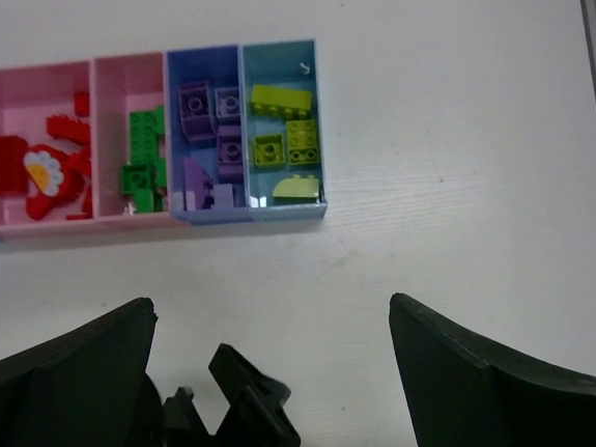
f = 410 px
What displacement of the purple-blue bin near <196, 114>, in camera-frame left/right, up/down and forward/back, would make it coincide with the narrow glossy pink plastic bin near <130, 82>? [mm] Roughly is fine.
78 mm to the left; 43 mm up; 19 mm forward
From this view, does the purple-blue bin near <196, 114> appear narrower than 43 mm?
yes
